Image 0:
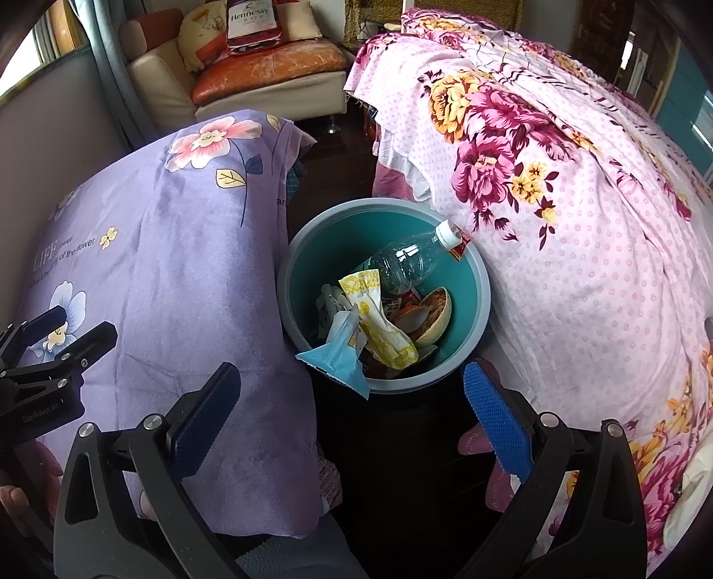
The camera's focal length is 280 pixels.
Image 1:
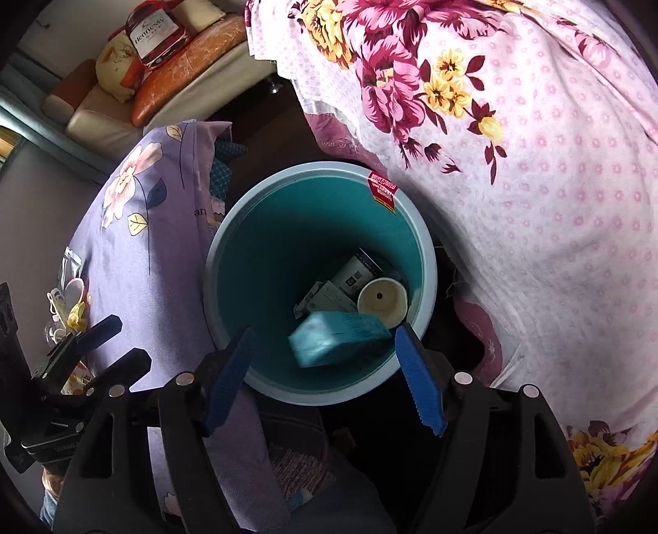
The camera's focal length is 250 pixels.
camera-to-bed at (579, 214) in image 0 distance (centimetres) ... 19.2
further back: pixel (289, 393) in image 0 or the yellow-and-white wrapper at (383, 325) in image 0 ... yellow-and-white wrapper at (383, 325) in image 0
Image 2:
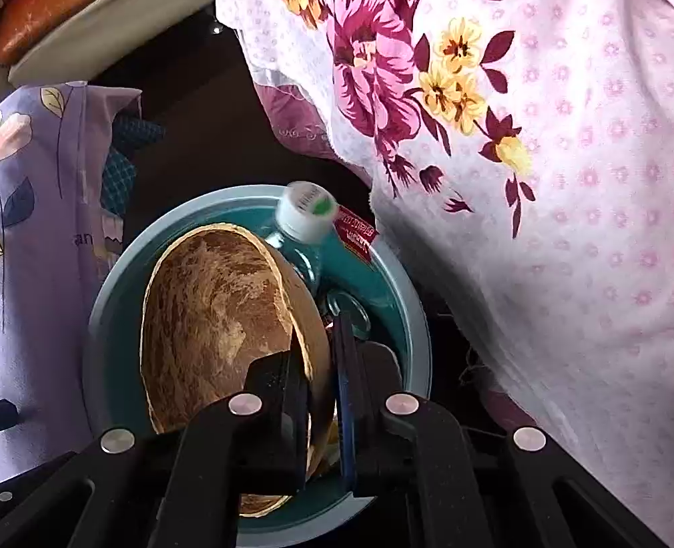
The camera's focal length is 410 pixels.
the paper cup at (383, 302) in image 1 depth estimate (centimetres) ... 36.3
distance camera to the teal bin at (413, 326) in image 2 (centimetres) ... 22.1
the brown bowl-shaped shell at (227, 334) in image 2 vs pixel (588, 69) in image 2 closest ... pixel (588, 69) in image 2
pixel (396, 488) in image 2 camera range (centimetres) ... 6.8
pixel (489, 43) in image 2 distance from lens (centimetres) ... 13.8
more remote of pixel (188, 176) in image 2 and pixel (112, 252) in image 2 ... pixel (188, 176) in image 2
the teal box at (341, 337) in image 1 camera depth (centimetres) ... 23.9
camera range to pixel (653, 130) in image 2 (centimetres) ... 10.0
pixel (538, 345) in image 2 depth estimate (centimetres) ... 19.8
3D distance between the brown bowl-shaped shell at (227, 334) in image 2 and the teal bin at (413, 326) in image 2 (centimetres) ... 10.5
